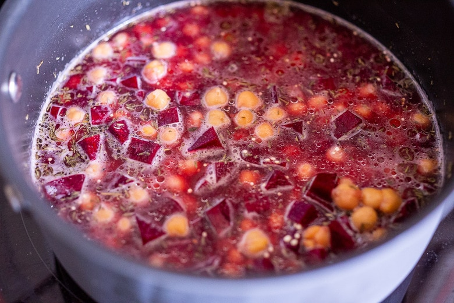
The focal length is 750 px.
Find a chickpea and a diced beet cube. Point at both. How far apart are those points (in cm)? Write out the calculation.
Chickpea: at (254, 243), depth ≈ 27.8 cm
Diced beet cube: at (64, 188), depth ≈ 29.8 cm
Offset in the image plane ≈ 7.7 cm
Depth offset = 29.8 - 27.8 = 2.0 cm
Straight-line distance = √(offset in the image plane² + depth offset²) = √(7.7² + 2.0²) = 8.0 cm
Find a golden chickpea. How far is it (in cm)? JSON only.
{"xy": [346, 195], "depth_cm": 29.0}
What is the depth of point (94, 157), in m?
0.308
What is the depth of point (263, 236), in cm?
28.2
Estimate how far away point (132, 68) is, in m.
0.346
